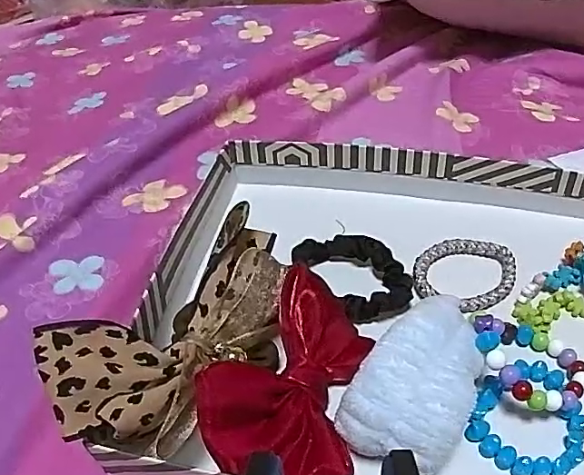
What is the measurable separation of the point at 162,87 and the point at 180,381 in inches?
15.22

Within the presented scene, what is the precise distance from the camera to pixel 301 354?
25.5 centimetres

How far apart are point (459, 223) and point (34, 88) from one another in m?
0.488

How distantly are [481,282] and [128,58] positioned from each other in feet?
1.578

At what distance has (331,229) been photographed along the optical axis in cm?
35.1

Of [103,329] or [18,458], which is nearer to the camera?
[103,329]

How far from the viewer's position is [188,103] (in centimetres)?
45.0

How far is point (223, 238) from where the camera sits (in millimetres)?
265

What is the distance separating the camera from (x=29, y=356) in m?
0.295

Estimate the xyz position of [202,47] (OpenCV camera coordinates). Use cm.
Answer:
(-10.2, -21.7, 60.3)

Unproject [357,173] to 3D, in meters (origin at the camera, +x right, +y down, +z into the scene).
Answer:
(0.043, -0.043, 0.368)

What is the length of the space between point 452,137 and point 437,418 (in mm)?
286

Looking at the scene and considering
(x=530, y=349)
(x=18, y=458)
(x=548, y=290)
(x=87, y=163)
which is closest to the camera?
(x=18, y=458)

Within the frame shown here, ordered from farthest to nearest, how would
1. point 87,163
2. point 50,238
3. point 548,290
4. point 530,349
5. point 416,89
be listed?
point 416,89, point 87,163, point 50,238, point 548,290, point 530,349

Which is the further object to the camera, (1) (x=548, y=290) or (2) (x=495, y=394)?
(1) (x=548, y=290)

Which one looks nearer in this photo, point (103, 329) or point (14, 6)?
point (103, 329)

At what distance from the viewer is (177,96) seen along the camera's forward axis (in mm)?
498

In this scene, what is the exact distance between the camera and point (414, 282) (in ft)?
1.018

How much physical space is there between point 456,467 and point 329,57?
427 millimetres

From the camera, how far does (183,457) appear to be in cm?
21.6

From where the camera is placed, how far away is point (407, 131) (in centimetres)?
44.0

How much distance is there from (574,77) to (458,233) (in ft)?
0.932

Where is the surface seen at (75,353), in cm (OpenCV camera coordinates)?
(-8.9, 4.5, 21.3)
